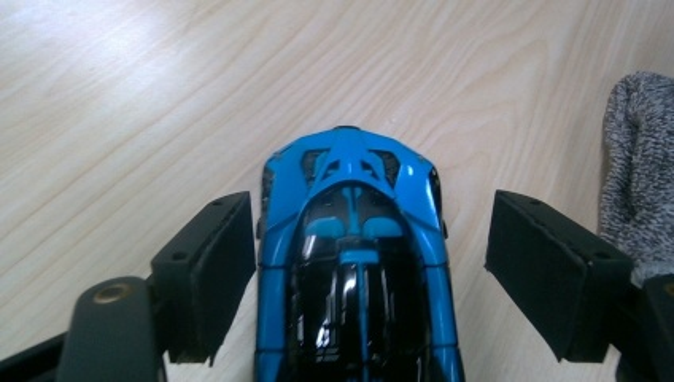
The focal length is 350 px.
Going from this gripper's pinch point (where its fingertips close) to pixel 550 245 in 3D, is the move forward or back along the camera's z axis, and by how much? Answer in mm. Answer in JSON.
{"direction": "back", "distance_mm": 37}

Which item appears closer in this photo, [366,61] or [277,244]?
[277,244]

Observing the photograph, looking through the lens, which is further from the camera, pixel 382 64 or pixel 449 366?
pixel 382 64

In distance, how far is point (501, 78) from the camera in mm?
189

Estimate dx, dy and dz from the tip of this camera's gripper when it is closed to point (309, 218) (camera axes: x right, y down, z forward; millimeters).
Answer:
(-19, 2, 2)

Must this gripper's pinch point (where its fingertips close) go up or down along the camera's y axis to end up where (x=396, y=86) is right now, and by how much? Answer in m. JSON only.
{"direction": "up", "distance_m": 0.063}

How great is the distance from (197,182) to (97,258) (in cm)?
4.7

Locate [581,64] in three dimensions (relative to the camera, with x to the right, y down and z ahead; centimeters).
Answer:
(14.1, -7.3, 19.7)

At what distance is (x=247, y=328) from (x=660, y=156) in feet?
0.601

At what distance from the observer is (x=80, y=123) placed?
16.0 cm

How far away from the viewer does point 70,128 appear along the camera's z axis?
0.158 meters

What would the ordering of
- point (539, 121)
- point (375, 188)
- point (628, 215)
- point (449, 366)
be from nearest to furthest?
1. point (449, 366)
2. point (375, 188)
3. point (628, 215)
4. point (539, 121)

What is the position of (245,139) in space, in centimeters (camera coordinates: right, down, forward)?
(-4.3, -2.4, 16.2)

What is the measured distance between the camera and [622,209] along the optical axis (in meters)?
0.150

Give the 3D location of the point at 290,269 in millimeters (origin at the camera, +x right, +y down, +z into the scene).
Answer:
(-15, 25, 108)

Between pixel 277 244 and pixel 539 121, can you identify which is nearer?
pixel 277 244

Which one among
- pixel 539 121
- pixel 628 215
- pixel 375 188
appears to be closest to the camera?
pixel 375 188

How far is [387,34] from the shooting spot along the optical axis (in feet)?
0.654

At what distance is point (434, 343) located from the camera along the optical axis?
0.101m

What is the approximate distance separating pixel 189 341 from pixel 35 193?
129mm

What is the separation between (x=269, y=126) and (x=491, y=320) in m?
0.127

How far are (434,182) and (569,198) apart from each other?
78 millimetres

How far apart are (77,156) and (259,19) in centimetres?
11.9

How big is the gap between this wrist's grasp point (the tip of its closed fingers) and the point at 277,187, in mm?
31

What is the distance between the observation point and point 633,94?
0.555 feet

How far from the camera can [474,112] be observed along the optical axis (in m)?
0.177

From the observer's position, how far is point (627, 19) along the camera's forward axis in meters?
0.218
